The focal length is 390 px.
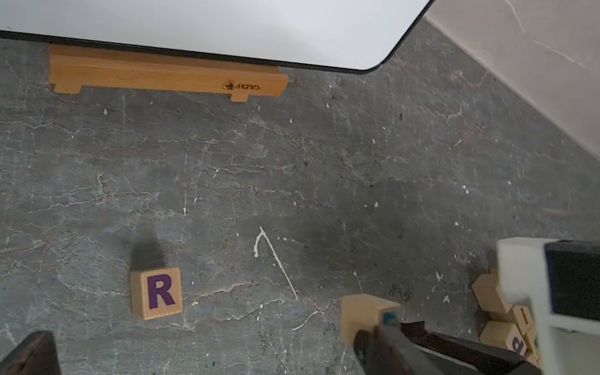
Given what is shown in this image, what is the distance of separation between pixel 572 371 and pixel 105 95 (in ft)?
1.045

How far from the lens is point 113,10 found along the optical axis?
0.742ft

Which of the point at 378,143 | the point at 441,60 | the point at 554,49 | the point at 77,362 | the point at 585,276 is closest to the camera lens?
the point at 585,276

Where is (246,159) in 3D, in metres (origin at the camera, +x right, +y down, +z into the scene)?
(-0.052, -0.026, 0.367)

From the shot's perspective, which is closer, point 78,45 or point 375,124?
point 78,45

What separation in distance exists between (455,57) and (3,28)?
1.962 ft

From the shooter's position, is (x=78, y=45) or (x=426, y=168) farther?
(x=426, y=168)

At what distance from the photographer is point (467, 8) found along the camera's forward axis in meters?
0.604

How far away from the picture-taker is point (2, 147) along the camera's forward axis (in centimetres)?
23.7

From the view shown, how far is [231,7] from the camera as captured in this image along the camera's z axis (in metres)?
0.271

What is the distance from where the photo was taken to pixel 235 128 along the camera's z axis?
0.364 meters

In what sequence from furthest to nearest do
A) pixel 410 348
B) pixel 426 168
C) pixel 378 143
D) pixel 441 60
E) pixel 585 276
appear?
1. pixel 441 60
2. pixel 426 168
3. pixel 378 143
4. pixel 585 276
5. pixel 410 348

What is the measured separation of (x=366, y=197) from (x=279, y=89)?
6.81 inches

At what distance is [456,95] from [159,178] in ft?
1.521

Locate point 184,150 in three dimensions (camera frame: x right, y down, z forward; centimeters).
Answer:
(-10.1, -3.1, 32.7)

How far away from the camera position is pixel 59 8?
208 mm

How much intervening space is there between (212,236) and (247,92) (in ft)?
0.386

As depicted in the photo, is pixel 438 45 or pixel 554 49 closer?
pixel 438 45

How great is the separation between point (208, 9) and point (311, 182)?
0.202 m

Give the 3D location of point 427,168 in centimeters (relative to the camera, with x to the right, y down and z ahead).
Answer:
(14.9, -2.7, 53.6)

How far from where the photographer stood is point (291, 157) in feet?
1.319

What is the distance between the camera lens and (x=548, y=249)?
8.86 inches

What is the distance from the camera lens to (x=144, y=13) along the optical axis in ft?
0.786
